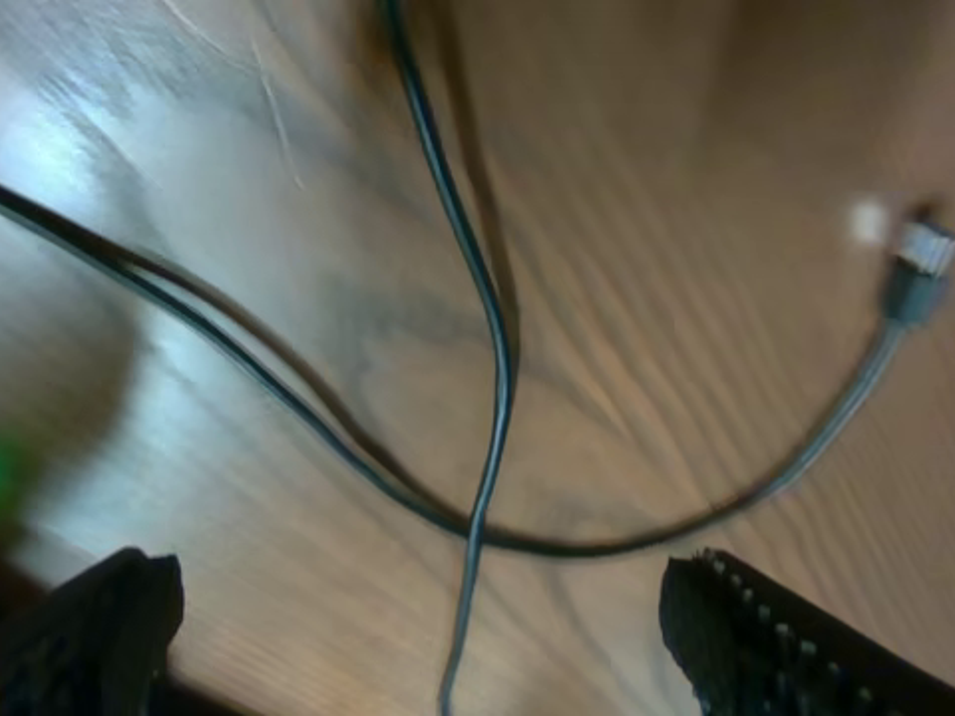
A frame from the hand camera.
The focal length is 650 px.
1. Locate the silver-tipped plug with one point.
x=920, y=261
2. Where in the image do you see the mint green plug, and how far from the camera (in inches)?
no mint green plug visible
